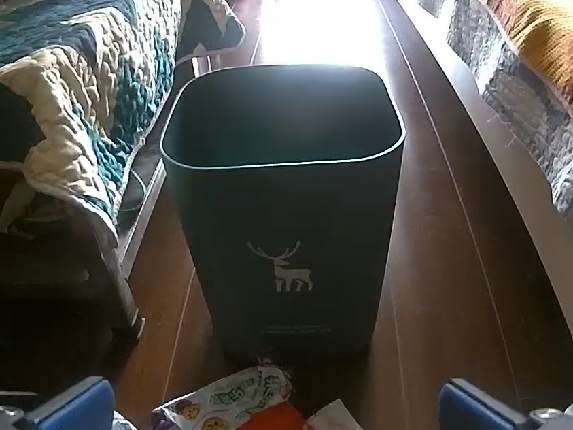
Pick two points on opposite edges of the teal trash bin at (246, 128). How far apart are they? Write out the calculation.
True span ~ 19.0 cm
Edge pixels: (179, 214), (393, 214)
Span in pixels = 393 - 179 = 214 px
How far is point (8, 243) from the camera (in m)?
0.60
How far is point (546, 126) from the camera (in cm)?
42.8
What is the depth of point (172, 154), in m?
0.46
